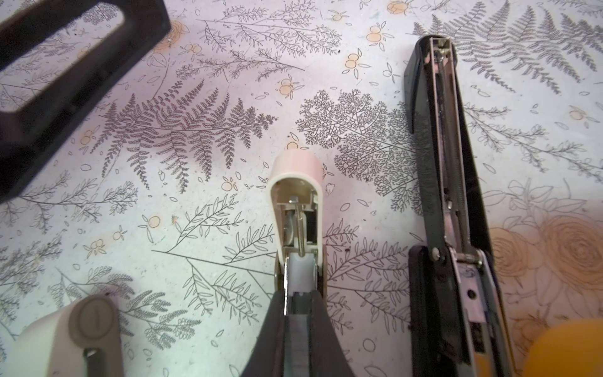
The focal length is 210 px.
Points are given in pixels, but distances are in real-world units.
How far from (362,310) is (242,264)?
76 mm

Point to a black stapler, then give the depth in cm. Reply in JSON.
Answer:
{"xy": [447, 163], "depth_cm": 11.7}

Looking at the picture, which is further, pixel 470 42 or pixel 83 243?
pixel 470 42

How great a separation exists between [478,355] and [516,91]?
6.91 inches

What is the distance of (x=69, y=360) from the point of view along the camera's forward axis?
0.104m

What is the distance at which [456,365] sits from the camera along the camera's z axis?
0.090 metres

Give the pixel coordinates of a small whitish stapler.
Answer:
(295, 202)

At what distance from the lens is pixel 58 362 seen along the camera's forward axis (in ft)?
0.327

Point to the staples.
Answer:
(297, 326)

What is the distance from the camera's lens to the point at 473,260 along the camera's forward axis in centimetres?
10.1

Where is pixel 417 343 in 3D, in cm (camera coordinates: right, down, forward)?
(6.2, 7.7, 10.8)

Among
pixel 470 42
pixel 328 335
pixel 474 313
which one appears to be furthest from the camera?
pixel 470 42

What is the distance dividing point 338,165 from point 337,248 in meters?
0.054

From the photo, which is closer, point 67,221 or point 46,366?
point 46,366

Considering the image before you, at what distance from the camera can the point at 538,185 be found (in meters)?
0.135

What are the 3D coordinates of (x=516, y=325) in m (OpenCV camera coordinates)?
(0.116, 0.070, 0.112)

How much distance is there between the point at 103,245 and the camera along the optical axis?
0.487ft

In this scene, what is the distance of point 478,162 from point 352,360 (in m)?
0.142

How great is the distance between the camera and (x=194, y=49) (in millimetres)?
209

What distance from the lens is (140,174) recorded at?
0.165 m
